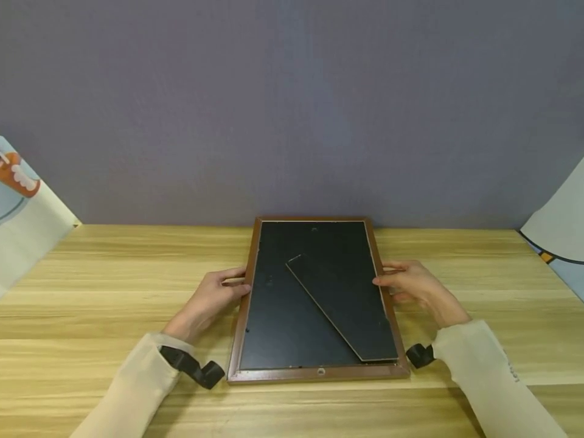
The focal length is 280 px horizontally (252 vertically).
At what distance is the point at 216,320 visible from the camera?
0.461m

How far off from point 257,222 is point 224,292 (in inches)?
8.26

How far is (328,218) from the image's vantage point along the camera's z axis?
0.585 metres

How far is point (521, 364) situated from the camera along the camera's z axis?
1.248 ft

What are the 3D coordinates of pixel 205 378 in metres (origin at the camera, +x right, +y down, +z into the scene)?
(-0.101, 0.211, 0.348)

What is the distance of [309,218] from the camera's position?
1.940 ft

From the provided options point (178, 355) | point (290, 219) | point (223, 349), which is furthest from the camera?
point (290, 219)

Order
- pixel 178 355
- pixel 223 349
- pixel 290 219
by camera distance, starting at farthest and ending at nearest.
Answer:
pixel 290 219 → pixel 223 349 → pixel 178 355

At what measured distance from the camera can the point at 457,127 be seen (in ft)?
1.399

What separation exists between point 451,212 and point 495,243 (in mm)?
134

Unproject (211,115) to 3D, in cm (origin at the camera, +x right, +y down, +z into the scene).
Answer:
(-12.0, -17.4, 44.3)

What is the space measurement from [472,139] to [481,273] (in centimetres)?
29.1

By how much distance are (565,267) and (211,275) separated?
651 millimetres

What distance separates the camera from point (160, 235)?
0.634 meters

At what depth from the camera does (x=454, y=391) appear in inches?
14.33

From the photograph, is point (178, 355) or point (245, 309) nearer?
point (178, 355)

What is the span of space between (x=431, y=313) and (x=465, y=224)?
0.337 m

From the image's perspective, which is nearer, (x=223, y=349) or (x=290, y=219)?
(x=223, y=349)

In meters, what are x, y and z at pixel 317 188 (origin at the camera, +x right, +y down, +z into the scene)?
(0.048, -0.064, 0.531)

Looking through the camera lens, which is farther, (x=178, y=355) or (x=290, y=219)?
(x=290, y=219)

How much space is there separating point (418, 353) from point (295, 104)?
42.0 centimetres

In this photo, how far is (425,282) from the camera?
38.2 cm

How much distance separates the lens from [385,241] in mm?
586
